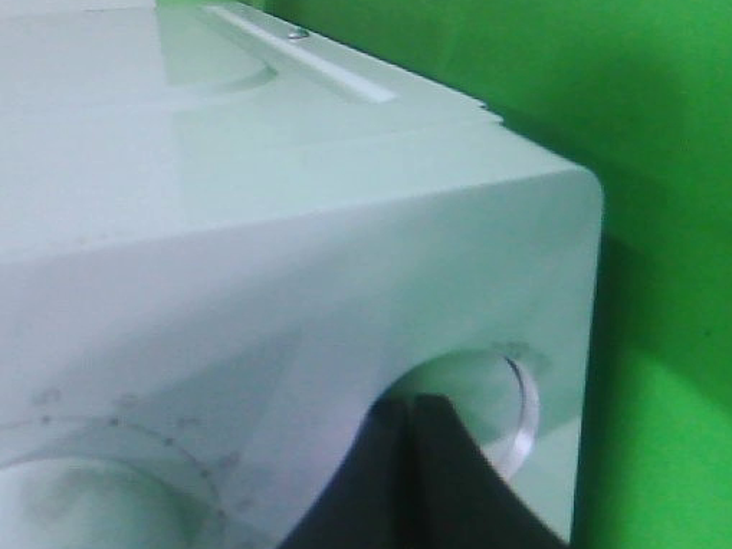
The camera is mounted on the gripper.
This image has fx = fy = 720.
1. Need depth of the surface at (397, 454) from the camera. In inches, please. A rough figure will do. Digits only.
4
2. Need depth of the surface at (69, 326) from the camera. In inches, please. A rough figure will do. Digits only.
4
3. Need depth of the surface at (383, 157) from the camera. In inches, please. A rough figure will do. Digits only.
5
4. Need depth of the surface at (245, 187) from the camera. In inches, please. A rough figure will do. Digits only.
4
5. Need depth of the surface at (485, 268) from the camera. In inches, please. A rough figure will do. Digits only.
4
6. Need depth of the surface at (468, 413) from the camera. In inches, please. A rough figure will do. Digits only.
5
